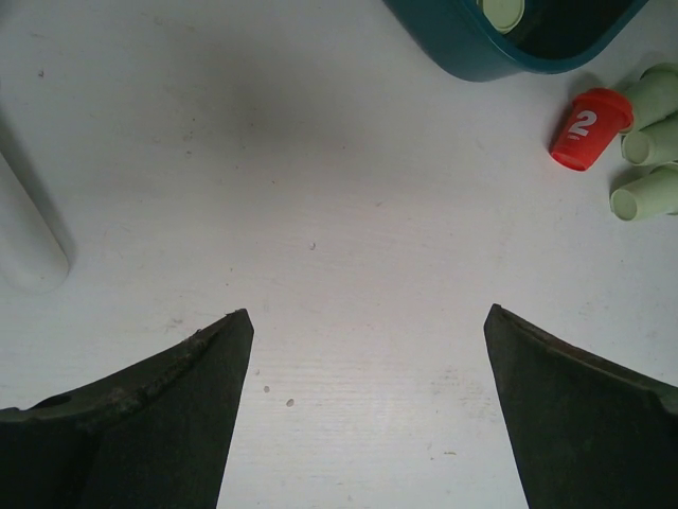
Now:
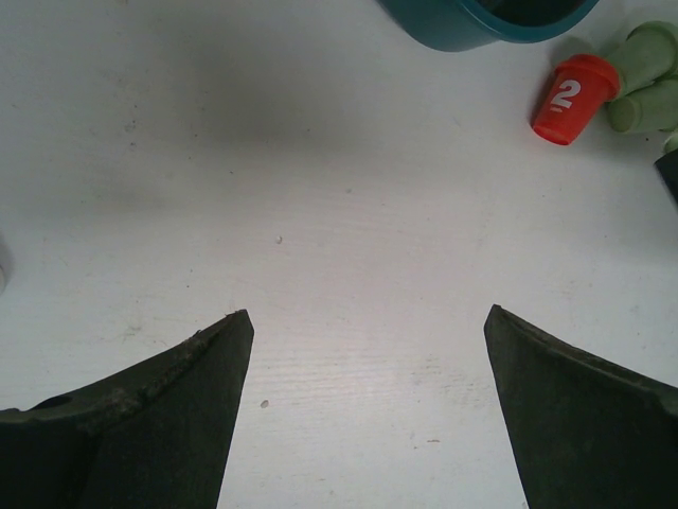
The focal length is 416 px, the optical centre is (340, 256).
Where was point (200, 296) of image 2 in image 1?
[238, 294]
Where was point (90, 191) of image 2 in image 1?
[148, 192]
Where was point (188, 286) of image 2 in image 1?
[227, 284]
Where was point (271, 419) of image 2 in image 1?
[295, 418]
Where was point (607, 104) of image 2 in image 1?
[623, 137]
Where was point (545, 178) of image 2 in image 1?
[562, 202]
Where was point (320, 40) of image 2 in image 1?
[358, 68]
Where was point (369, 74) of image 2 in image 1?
[401, 99]
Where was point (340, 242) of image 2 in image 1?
[368, 251]
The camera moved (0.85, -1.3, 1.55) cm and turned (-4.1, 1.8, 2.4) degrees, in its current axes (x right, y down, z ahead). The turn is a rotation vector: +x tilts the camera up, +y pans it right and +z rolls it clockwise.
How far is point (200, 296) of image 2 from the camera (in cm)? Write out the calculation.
In image 1: (238, 294)
Lens distortion: small
Corrected for the turn = (238, 294) rotated by (4.1, -1.8, -2.4) degrees = (226, 269)
Parallax in y = 269 - 296 = -27 px
Pixels from centre = 269 - 256 = 13 px
Depth = (focal length * move down - pixels from centre * move ahead) / parallax = (416 * (-1.3) - 13 * 1.55) / (-27) = (-540.8 - 20.15) / (-27) = -560.95 / (-27) = 20.8 cm
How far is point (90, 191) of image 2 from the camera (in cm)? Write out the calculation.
In image 1: (148, 192)
Lens distortion: small
Corrected for the turn = (148, 192) rotated by (4.1, -1.8, -2.4) degrees = (126, 169)
Parallax in x = 126 - 90 = 36 px
Pixels from centre = 126 - 340 = -214 px
Depth = (focal length * move right - pixels from centre * move ahead) / parallax = (416 * 0.85 - (-214) * 1.55) / 36 = (353.6 - (-331.7)) / 36 = 685.3 / 36 = 19.0 cm
